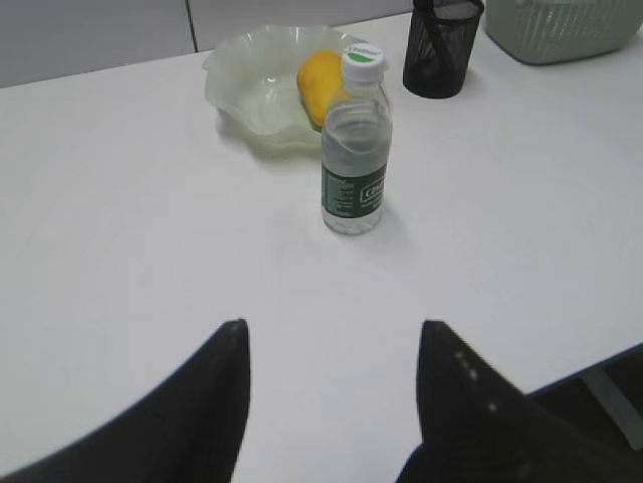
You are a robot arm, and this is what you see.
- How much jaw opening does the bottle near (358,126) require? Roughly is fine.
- Around 5 cm, I'd say.
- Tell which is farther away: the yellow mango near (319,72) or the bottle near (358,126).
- It's the yellow mango.
